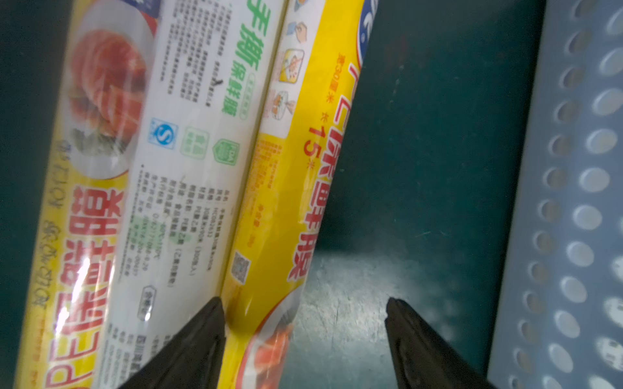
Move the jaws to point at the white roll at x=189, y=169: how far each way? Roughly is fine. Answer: 4cm left, then 6cm up
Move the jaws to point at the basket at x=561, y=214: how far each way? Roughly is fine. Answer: 12cm right, then 3cm up
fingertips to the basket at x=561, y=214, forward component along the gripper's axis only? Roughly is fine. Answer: About 2cm
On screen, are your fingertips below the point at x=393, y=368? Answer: No
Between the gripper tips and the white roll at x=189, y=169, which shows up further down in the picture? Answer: The gripper tips
